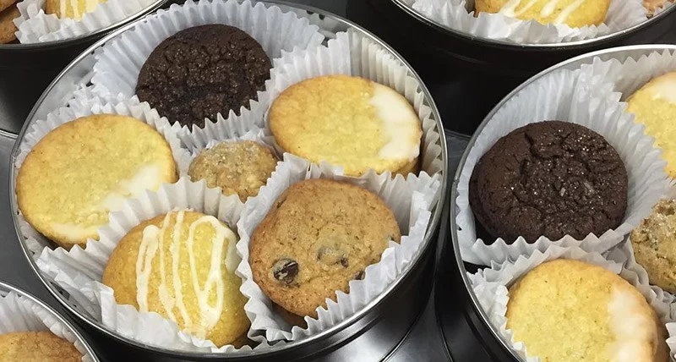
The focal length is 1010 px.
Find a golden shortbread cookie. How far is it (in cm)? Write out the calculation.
Position in the image: (90, 175)
Edge pixels: (21, 211), (161, 136)
Size in pixels = sqrt((161 - 21)^2 + (211 - 136)^2) = 159 px
True size: about 6.9 cm
Distance = focal length * true size / size in pixels = 1010 * 6.9 / 159 = 43.8 cm
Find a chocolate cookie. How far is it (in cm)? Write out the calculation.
Position in the image: (548, 183)
Edge pixels: (469, 190), (626, 178)
Size in pixels = sqrt((626 - 469)^2 + (190 - 178)^2) = 157 px
True size: about 6.5 cm
Distance = focal length * true size / size in pixels = 1010 * 6.5 / 157 = 41.8 cm
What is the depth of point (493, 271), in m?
0.41
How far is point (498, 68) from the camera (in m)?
0.46
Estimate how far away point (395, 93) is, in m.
0.46
